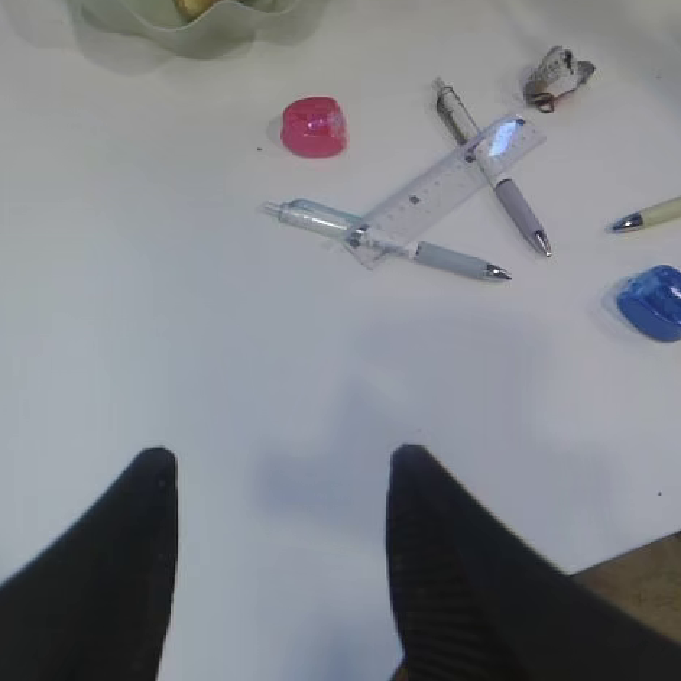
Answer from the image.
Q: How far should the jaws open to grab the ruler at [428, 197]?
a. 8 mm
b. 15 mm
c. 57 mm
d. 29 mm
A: d.
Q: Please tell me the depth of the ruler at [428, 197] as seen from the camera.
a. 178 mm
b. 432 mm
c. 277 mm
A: b.
